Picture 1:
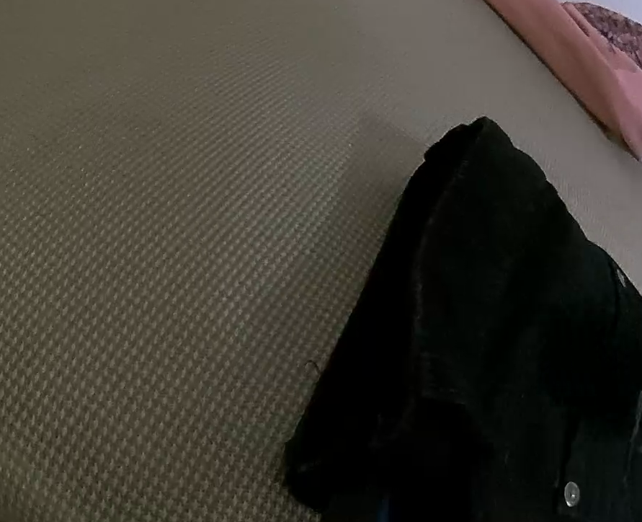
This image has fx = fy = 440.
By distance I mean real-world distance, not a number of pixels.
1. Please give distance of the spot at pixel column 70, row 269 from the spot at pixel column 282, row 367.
approx. 7.5 centimetres
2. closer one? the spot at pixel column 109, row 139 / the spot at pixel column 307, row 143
the spot at pixel column 109, row 139
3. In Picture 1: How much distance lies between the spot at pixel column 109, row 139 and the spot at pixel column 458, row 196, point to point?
approx. 13.0 centimetres
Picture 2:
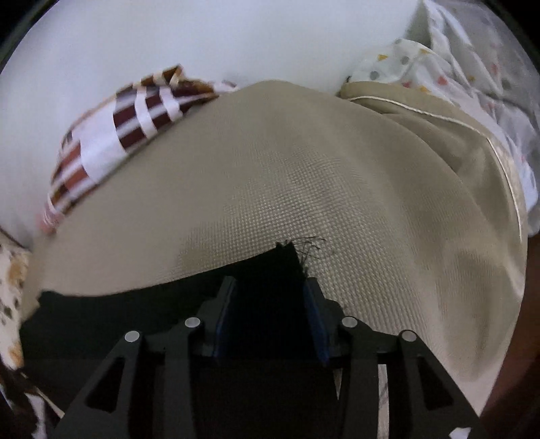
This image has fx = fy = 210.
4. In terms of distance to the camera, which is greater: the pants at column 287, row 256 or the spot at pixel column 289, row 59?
the spot at pixel column 289, row 59
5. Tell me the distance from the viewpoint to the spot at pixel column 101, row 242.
approx. 22.6 centimetres
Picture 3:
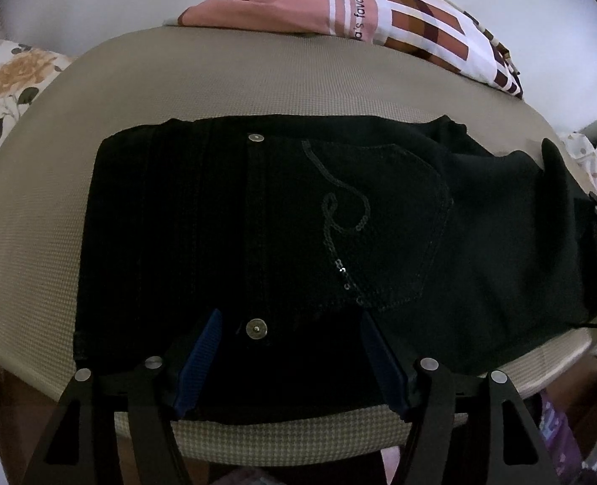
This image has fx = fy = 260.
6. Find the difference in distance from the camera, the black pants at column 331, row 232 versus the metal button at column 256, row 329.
approx. 2.4 centimetres
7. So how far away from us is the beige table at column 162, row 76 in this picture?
approx. 23.6 centimetres
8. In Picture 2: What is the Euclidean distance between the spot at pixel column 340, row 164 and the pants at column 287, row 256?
approx. 9.6 centimetres
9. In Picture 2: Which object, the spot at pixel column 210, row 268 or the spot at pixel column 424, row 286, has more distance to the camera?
the spot at pixel column 210, row 268
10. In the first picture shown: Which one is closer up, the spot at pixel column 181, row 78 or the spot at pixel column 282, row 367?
the spot at pixel column 282, row 367
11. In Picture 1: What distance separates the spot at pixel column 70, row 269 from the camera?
approx. 12.3 centimetres
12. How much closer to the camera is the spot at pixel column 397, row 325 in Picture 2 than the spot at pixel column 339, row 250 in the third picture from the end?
7.1 centimetres
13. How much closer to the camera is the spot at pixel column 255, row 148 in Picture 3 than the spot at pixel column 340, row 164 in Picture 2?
2.2 centimetres
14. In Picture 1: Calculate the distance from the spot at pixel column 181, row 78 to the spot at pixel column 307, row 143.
approx. 6.5 centimetres
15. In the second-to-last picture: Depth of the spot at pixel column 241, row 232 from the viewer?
approx. 16.4 centimetres
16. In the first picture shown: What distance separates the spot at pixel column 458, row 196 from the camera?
approx. 14.8 centimetres
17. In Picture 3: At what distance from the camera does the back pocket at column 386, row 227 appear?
approx. 14.2 centimetres
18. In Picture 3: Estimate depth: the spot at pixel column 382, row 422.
approx. 11.6 centimetres
